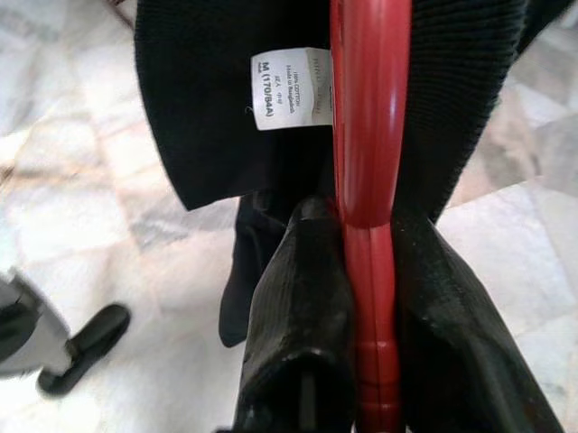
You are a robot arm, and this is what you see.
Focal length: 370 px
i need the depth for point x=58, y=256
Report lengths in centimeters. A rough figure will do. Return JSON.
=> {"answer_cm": 78}
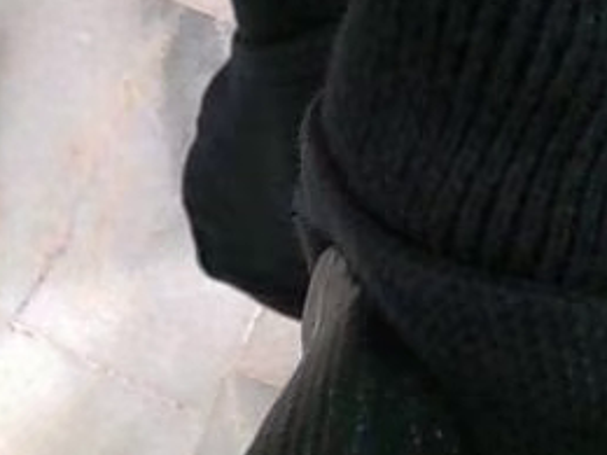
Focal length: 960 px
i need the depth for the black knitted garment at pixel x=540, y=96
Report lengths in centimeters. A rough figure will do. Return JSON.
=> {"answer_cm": 6}
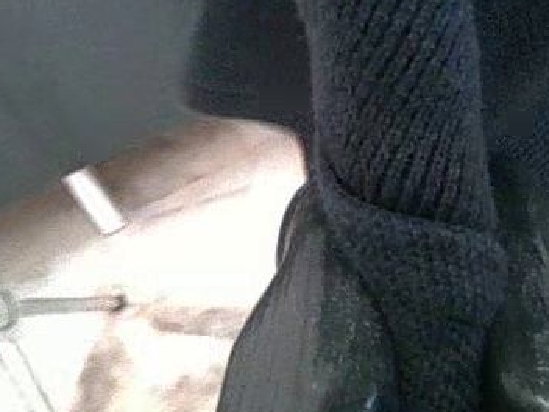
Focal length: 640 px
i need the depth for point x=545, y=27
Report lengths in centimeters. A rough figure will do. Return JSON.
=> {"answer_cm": 8}
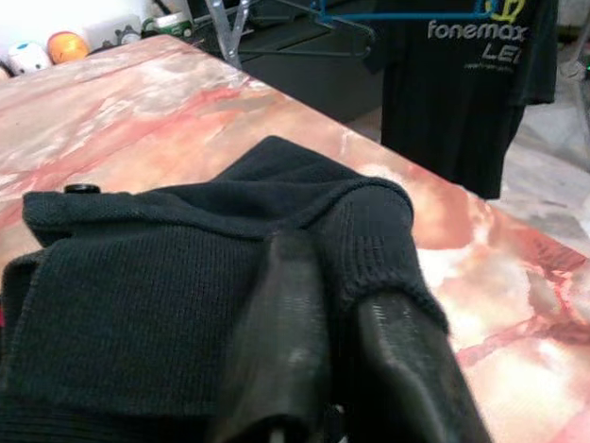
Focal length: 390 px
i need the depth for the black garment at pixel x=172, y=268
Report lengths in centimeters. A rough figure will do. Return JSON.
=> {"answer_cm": 9}
